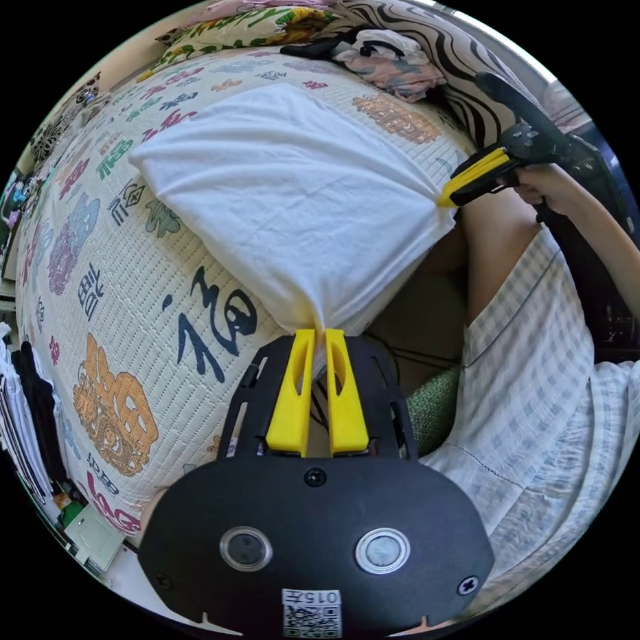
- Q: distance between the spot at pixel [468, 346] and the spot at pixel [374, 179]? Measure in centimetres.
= 24.0
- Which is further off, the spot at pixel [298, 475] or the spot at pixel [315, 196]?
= spot at pixel [315, 196]
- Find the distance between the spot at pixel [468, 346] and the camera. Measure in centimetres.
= 20.4
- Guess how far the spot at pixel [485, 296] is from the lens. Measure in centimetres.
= 21.2
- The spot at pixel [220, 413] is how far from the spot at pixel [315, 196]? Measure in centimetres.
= 24.9
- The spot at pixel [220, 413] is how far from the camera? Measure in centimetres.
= 17.1
